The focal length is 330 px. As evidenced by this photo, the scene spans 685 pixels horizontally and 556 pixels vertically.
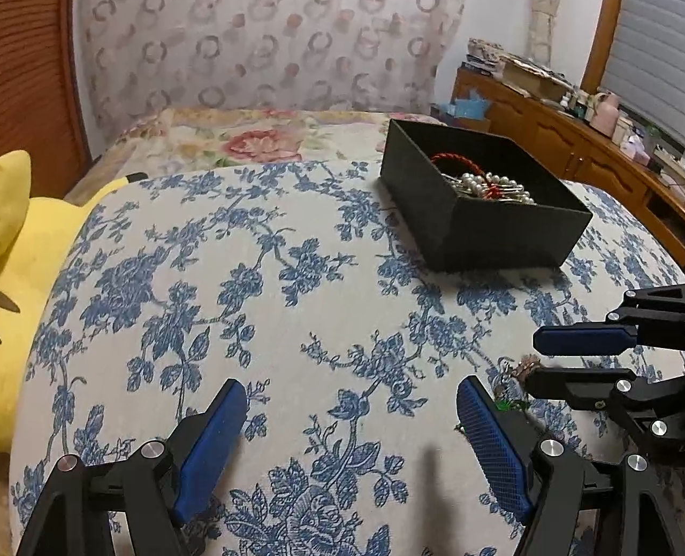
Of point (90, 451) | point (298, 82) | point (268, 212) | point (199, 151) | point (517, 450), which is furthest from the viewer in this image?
point (298, 82)

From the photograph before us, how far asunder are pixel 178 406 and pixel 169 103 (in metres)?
2.07

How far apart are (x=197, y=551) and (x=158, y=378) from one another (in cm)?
8.2

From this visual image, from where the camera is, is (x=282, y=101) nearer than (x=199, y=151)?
No

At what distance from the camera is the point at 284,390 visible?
5.51 inches

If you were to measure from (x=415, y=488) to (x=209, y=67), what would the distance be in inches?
81.76

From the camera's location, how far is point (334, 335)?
0.16 metres

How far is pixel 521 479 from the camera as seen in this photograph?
0.198 feet

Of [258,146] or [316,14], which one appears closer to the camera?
[258,146]

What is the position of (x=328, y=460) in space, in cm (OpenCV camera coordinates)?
(-0.6, 7.4, 11.9)

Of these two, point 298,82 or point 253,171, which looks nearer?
point 253,171

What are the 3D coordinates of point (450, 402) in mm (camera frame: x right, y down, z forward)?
(51, 59, 142)

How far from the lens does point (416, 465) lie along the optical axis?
0.12 m

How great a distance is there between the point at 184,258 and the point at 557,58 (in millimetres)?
2376

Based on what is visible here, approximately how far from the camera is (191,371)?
140 millimetres

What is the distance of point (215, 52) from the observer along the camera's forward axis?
1455mm

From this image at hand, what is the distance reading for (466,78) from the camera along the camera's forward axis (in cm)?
180.1

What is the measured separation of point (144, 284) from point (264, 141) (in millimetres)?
957

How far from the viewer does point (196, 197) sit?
0.24 metres

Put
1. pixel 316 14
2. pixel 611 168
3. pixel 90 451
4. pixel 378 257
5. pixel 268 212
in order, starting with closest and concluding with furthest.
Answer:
1. pixel 90 451
2. pixel 378 257
3. pixel 268 212
4. pixel 611 168
5. pixel 316 14

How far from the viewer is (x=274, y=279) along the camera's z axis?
0.19 m

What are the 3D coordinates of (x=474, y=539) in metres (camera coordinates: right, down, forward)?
(0.054, 0.107, 0.095)

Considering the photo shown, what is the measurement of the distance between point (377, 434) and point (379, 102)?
7.200 feet
